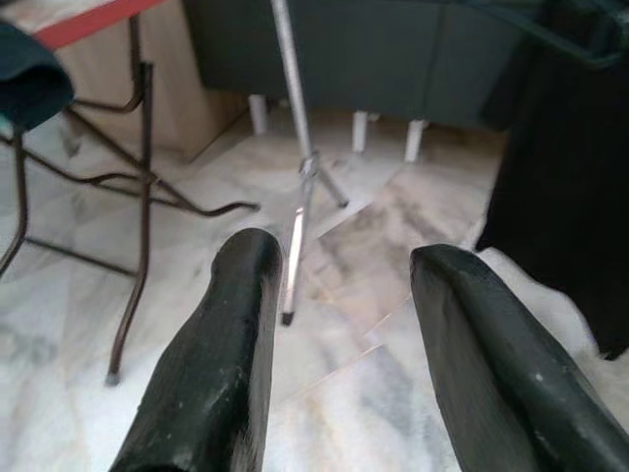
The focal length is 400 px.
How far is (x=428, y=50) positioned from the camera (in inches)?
40.33

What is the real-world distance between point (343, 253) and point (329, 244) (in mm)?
50

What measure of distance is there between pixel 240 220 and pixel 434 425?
73.9 cm

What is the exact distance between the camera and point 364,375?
33.47 inches

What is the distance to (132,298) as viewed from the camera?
0.845m

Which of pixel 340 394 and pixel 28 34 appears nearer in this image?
pixel 28 34

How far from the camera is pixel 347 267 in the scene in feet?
3.463

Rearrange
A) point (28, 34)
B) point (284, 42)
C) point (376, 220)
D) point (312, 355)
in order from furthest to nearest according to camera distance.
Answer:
1. point (376, 220)
2. point (312, 355)
3. point (284, 42)
4. point (28, 34)

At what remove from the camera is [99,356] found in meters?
0.884

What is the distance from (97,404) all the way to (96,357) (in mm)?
110

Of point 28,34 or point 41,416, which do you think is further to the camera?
point 41,416

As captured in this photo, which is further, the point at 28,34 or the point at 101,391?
the point at 101,391

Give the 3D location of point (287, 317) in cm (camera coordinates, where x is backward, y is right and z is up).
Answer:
(-92.9, -7.5, -18.7)

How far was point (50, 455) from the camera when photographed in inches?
29.64

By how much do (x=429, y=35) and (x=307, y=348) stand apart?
31.85 inches

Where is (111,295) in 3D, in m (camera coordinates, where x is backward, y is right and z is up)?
(-0.998, -0.518, -0.148)

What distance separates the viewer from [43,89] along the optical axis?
31.1 cm

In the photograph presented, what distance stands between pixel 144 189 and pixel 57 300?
0.435 metres

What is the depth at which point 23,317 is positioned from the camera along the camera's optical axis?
966mm

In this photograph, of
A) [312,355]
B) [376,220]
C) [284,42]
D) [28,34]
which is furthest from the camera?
[376,220]

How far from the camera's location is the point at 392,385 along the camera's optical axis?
0.834m

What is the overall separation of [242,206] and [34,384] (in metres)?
0.622

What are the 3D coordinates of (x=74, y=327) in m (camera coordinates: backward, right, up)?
(-0.938, -0.574, -0.215)
